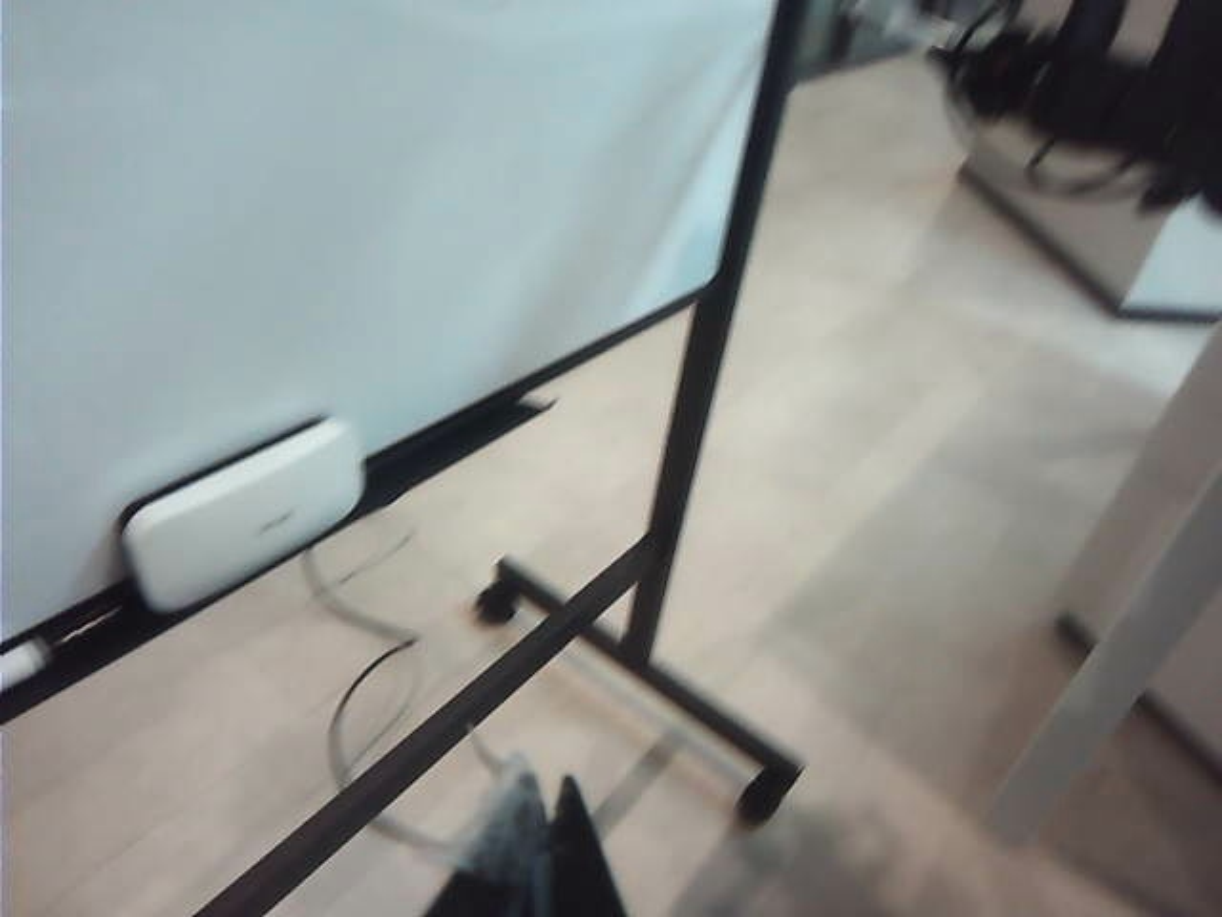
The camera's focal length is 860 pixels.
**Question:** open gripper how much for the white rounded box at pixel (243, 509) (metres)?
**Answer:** ~0.062 m

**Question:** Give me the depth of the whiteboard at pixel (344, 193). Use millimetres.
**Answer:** ~447 mm

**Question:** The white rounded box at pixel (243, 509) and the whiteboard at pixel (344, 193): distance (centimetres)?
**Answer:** ~17.1 cm

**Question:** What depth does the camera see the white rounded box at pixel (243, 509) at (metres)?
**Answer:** ~0.451 m

